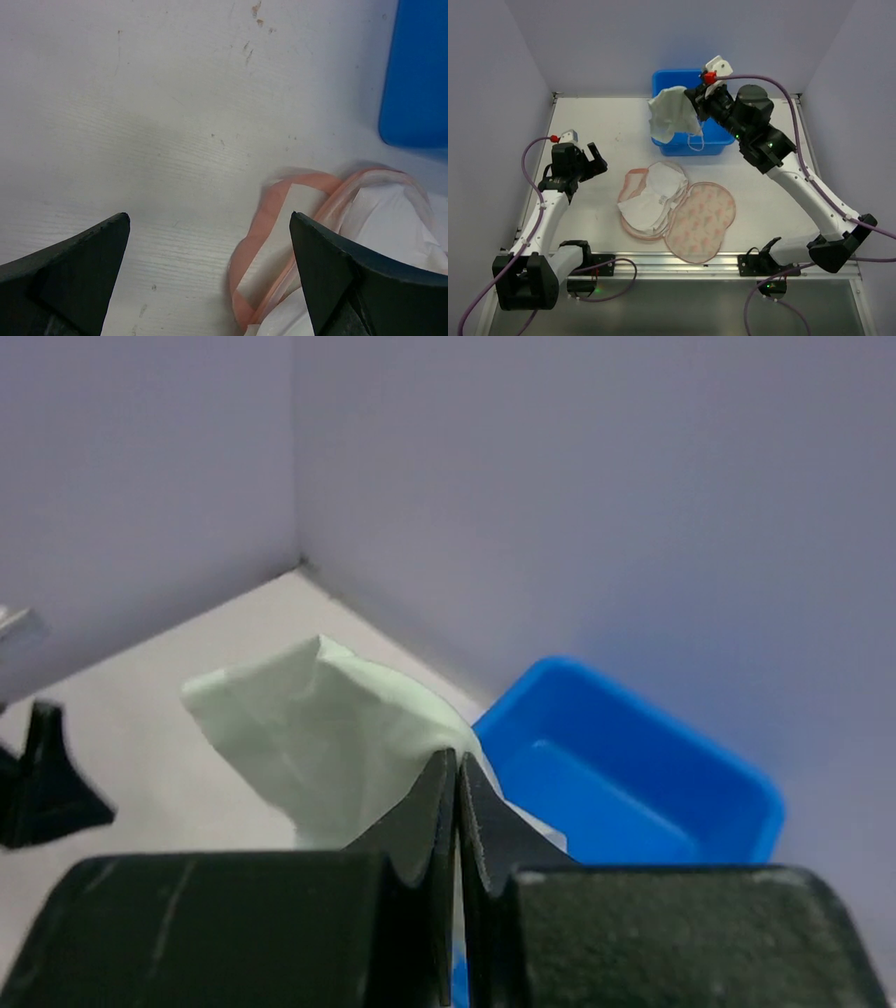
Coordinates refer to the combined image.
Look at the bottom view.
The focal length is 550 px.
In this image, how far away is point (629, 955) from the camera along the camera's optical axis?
3.0cm

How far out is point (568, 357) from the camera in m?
0.498

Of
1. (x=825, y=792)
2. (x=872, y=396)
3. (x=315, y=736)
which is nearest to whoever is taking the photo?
(x=315, y=736)

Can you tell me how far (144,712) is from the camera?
0.671 meters

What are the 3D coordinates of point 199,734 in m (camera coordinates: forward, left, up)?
(0.661, 0.314, -0.064)

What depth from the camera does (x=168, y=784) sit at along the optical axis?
0.610 meters

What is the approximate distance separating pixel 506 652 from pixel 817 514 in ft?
1.277

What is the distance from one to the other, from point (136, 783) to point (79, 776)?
0.723ft

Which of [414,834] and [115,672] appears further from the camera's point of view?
[115,672]

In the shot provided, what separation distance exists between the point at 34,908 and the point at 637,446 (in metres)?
0.699

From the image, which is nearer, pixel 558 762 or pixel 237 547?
pixel 558 762

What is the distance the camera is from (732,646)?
21.03 inches

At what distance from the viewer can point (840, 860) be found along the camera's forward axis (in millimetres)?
573

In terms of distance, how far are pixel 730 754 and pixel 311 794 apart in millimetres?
546

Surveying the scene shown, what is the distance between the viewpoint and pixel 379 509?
0.759 meters

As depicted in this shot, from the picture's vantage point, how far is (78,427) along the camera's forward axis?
0.578 m

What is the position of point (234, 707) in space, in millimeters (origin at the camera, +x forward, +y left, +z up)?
(171, 70, -8)

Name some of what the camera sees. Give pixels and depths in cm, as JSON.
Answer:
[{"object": "pale bra", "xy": [329, 742], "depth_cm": 16.7}, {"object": "blue tub", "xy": [630, 784], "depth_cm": 68.2}]
